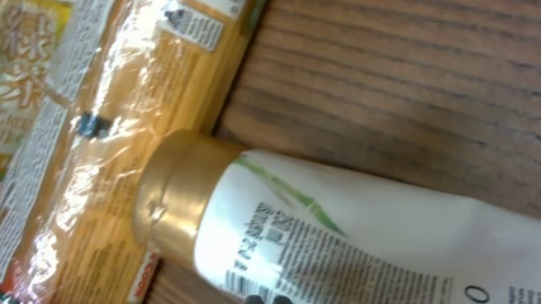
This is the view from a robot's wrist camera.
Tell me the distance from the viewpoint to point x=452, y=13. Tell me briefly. In camera coordinates, point x=452, y=13 has a depth of 15.2 cm.
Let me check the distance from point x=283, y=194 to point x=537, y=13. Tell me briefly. The segment joining point x=283, y=194 and point x=537, y=13 has a length of 10.8 cm.
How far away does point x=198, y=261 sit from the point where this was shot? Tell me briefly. The camera sees point x=198, y=261 at a depth of 13.2 cm.
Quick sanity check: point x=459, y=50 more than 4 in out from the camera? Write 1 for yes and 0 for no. 1
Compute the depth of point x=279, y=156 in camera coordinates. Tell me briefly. Point x=279, y=156 lies at roughly 14.6 cm from the camera.
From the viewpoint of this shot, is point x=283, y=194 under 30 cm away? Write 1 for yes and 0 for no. 1
